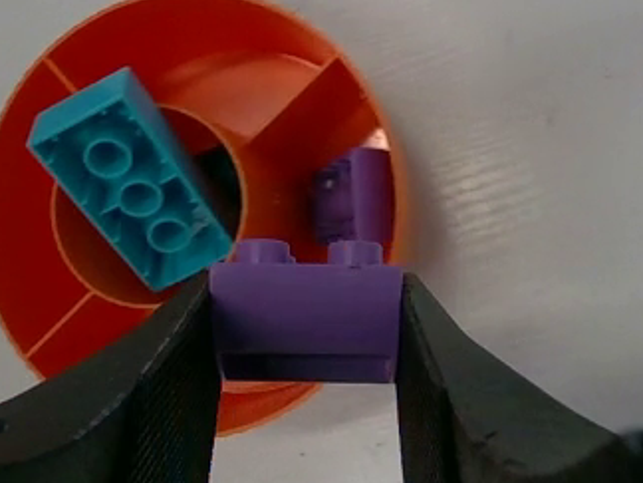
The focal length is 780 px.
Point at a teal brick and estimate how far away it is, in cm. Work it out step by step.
Location: (129, 181)
Edges: (86, 216), (184, 151)
Apparent size = sqrt((184 - 86)**2 + (216 - 151)**2) = 118 px
Actual size ~ 3.5 cm
Depth = focal length * actual size / apparent size = 780 * 3.5 / 118 = 23.1 cm
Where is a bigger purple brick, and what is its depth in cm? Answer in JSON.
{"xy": [306, 324], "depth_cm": 12.8}
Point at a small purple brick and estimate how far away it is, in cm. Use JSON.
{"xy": [348, 193], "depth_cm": 27.4}
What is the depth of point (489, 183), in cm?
32.8
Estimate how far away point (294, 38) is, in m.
0.28
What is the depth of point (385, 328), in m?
0.13
